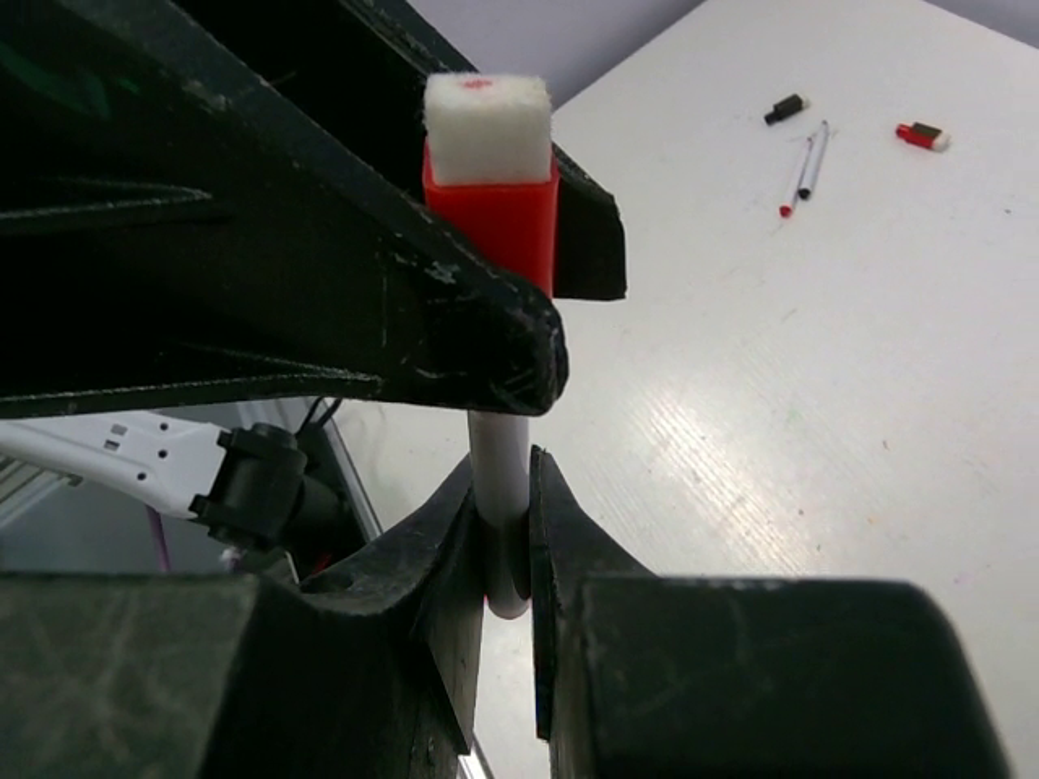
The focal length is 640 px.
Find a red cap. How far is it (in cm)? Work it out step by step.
Position in the image: (919, 138)
Edge pixels: (896, 128), (946, 142)
Size in pixels = sqrt((946 - 896)^2 + (142 - 128)^2) = 52 px
Physical size ≈ 4.1 cm
Distance from the camera = focal length * physical size / size in pixels = 640 * 4.1 / 52 = 50.5 cm
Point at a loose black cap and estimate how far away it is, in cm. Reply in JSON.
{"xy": [786, 109], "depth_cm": 59.2}
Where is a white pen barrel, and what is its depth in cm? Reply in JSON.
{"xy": [500, 463], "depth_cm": 10.1}
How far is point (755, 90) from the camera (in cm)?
62.7
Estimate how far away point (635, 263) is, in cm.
58.6
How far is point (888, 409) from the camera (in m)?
0.454
